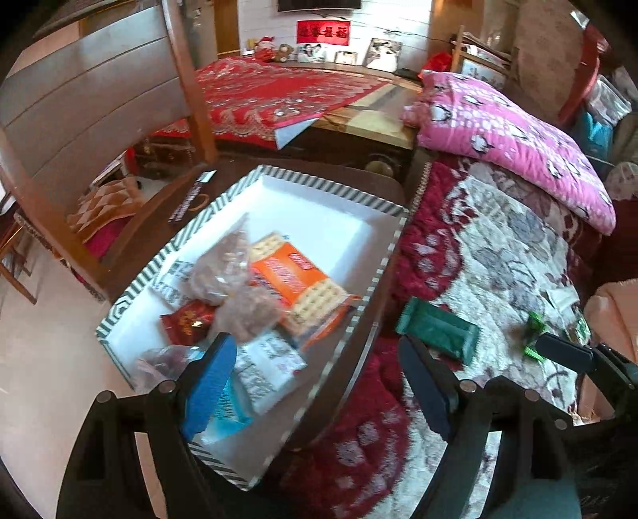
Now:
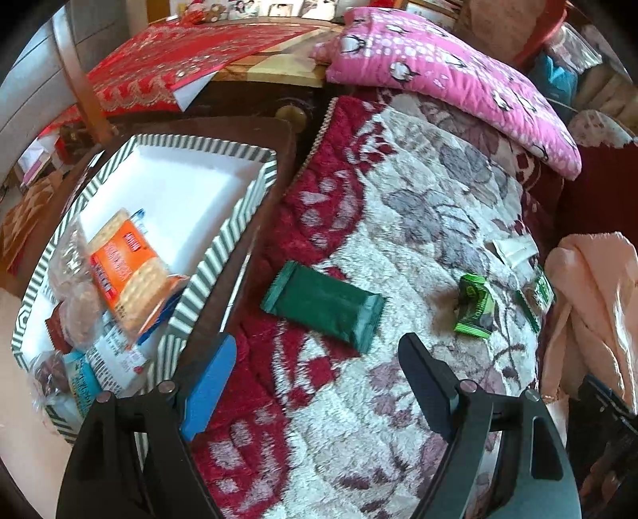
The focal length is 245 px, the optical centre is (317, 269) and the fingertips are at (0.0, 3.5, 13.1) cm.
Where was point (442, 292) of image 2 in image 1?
[514, 327]
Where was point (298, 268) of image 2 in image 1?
[420, 302]
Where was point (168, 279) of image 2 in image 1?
[348, 297]
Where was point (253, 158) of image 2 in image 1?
[386, 211]
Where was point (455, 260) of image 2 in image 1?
[522, 304]
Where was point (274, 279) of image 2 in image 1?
[403, 309]
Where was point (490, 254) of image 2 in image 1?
[544, 300]
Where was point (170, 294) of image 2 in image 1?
[346, 309]
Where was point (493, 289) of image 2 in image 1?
[546, 327]
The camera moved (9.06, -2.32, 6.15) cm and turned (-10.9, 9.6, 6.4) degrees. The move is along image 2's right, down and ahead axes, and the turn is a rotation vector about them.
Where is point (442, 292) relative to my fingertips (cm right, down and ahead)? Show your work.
Same point in image 1: (514, 327)
Lens distortion: too large to triangulate
Depth ≈ 21.7 cm
Right of the camera ≈ 12.2 cm
Down from the camera ≈ 2.3 cm
Offset = (right, down, depth) - fingertips = (12.2, 2.3, 21.7) - (0.0, 3.5, 13.1) = (12.2, -1.2, 8.6) cm
Between the fingers? no
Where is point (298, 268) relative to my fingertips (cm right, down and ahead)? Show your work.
Same point in image 1: (420, 302)
Lens distortion: too large to triangulate
Depth ≈ 21.6 cm
Right of the camera = (x - centre x) × depth / focal length = (298 - 317) × 21.6 / 245 = -1.7 cm
Down from the camera = (y - centre y) × depth / focal length = (268 - 269) × 21.6 / 245 = -0.1 cm
Offset = (right, down, depth) - fingertips = (-1.7, -0.1, 21.6) - (0.0, 3.5, 13.1) = (-1.7, -3.6, 8.5) cm
Between the fingers? no
